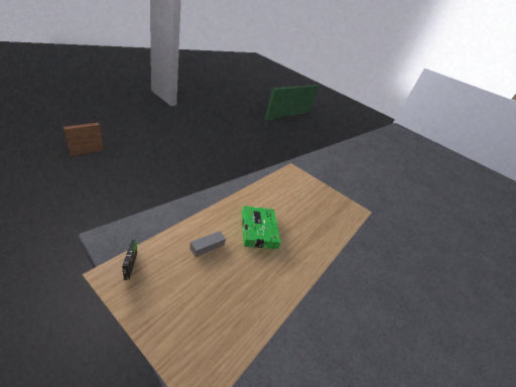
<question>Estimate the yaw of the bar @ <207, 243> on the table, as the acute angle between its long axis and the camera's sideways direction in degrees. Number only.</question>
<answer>38</answer>
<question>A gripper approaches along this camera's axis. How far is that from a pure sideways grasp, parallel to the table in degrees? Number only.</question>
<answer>37</answer>
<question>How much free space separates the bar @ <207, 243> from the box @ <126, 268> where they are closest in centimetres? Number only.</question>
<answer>10</answer>
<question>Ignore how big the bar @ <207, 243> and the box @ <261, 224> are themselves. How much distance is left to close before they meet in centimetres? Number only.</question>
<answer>4</answer>
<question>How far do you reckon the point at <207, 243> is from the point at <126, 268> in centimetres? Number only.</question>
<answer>15</answer>
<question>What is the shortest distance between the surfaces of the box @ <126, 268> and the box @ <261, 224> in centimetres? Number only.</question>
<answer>21</answer>
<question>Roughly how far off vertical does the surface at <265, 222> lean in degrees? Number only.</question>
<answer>90</answer>
